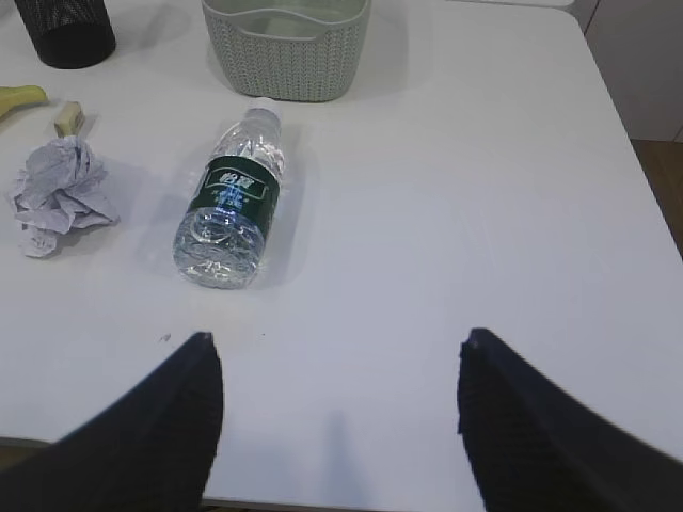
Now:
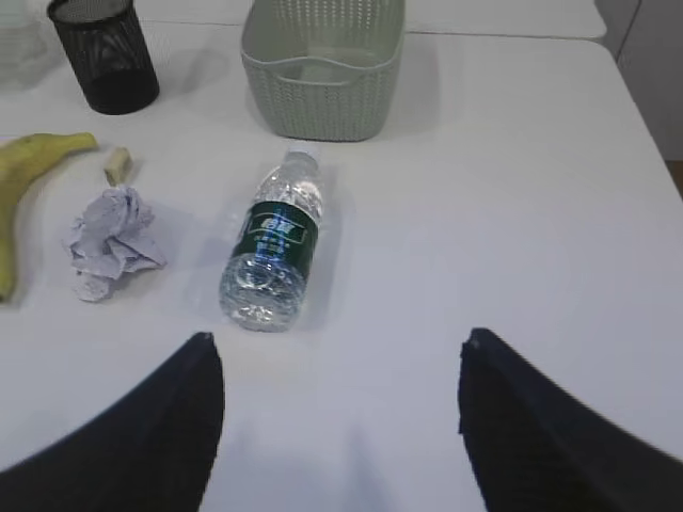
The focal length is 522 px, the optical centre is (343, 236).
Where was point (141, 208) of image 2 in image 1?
[92, 163]
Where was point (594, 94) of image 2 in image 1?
[561, 62]
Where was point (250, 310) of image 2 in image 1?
[206, 266]
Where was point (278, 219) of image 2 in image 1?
[237, 174]
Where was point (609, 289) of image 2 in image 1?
[569, 250]
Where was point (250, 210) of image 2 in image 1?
[208, 165]
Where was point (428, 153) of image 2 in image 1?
[394, 115]
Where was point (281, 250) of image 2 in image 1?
[239, 204]
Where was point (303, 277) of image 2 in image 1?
[263, 234]
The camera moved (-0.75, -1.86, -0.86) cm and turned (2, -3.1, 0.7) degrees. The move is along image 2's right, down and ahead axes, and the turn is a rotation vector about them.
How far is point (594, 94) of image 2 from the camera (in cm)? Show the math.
Match in image 1: (561, 62)
Lens distortion: small
Corrected for the turn = (561, 62) rotated by (-2, 3.1, -0.7) degrees = (590, 75)
Shift in y = 75 - 94 = -19 px
Pixels from centre = 75 - 236 = -161 px
Depth = (focal length * move down - pixels from centre * move ahead) / shift = (522 * (-1.86) - (-161) * (-0.86)) / (-19) = (-970.92 - 138.46) / (-19) = -1109.38 / (-19) = 58.4 cm
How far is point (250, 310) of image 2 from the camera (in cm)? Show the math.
Match in image 1: (206, 266)
Lens distortion: small
Corrected for the turn = (206, 266) rotated by (-2, 3.1, -0.7) degrees = (236, 285)
Shift in y = 285 - 310 = -25 px
Pixels from centre = 285 - 236 = 49 px
Depth = (focal length * move down - pixels from centre * move ahead) / shift = (522 * (-1.86) - 49 * (-0.86)) / (-25) = (-970.92 - (-42.14)) / (-25) = -928.78 / (-25) = 37.2 cm
